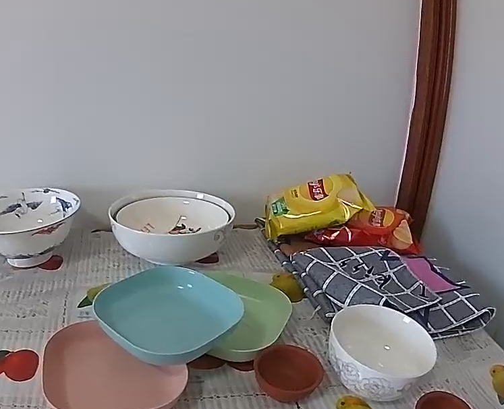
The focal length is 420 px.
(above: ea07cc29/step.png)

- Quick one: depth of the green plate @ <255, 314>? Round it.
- 50 cm or so.
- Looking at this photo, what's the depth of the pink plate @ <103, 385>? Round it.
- Somewhere near 36 cm.
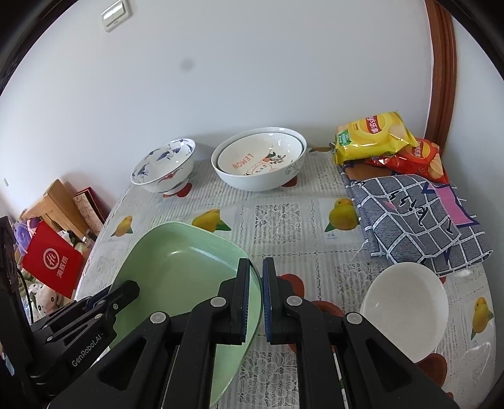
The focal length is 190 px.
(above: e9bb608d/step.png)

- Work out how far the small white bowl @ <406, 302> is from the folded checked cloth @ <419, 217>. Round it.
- About 14 cm apart.
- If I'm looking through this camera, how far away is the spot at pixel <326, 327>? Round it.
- Roughly 6 cm.
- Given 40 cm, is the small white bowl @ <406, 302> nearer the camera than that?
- yep
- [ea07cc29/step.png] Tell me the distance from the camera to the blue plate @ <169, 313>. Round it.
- Around 44 cm.
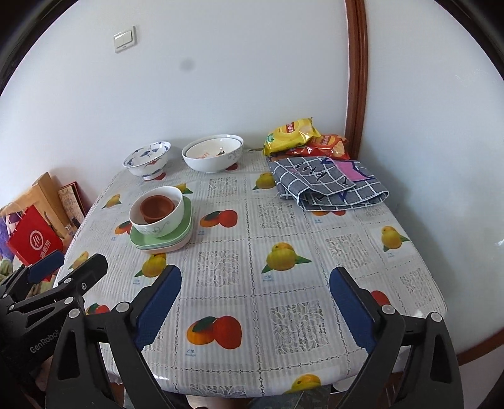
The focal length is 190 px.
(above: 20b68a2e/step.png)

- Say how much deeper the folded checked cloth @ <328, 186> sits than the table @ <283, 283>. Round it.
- Something like 14 cm.
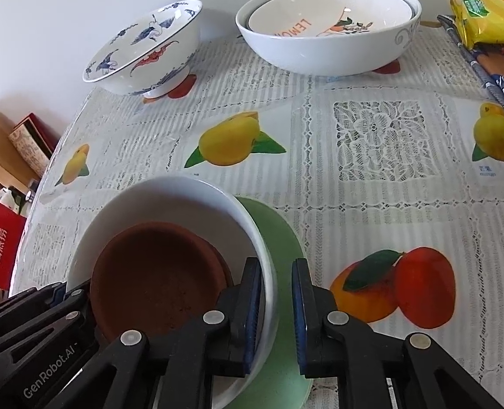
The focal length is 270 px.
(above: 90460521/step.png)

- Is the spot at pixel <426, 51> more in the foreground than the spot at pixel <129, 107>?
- yep
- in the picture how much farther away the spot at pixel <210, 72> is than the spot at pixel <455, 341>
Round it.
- My estimate is 20 cm.
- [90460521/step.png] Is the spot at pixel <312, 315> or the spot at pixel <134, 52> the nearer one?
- It looks like the spot at pixel <312, 315> is nearer.
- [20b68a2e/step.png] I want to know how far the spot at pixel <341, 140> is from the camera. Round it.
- Approximately 52 cm.
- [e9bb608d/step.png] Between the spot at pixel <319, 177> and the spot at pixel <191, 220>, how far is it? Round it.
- I'd say 27 cm.
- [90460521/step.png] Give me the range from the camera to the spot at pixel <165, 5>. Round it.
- The camera is 31 cm from the spot at pixel <165, 5>.
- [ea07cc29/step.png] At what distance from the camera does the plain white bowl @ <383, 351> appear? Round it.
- I'd say 44 cm.
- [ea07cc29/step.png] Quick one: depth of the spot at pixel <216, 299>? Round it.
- I'd say 45 cm.
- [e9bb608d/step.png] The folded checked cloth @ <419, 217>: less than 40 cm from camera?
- yep
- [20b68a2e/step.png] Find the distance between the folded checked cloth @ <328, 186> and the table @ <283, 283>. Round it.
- Looks like 26 cm.
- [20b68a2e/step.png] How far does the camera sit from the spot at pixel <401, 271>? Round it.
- About 28 cm.
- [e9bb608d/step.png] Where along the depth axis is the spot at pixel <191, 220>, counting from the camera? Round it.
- Looks like 37 cm.
